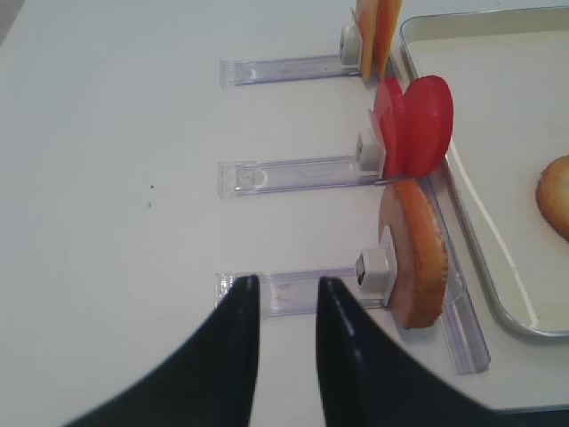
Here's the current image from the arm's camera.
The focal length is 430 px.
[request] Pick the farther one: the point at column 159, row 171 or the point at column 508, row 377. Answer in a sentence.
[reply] The point at column 159, row 171 is the more distant one.
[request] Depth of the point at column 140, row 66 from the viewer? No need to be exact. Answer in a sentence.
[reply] The depth is 501 mm.
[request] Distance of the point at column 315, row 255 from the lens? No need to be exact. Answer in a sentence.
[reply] The depth is 351 mm.
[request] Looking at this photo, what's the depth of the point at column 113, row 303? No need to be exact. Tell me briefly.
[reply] Approximately 334 mm.
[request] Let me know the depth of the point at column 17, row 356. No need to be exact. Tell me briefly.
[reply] 314 mm, roughly.
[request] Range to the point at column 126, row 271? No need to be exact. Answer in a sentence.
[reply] Its depth is about 350 mm.
